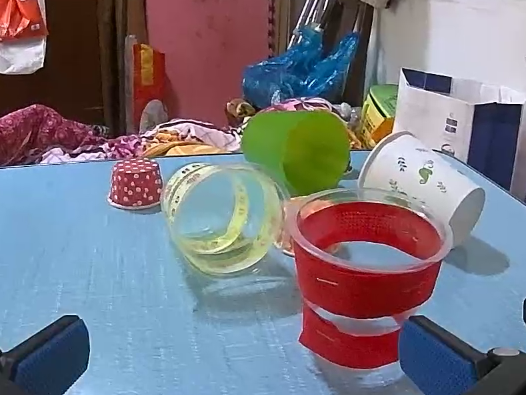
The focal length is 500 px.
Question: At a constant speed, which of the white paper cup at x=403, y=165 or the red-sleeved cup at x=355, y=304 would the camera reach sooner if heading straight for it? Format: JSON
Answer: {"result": "the red-sleeved cup"}

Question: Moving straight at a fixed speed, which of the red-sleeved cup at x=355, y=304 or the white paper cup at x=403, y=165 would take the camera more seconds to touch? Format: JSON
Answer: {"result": "the white paper cup"}

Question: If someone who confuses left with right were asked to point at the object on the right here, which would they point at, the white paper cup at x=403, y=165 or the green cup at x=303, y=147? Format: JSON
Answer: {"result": "the green cup"}

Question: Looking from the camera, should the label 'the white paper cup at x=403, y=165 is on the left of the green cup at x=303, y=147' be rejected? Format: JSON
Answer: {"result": "yes"}

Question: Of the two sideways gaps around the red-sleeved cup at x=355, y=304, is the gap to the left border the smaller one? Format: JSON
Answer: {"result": "no"}

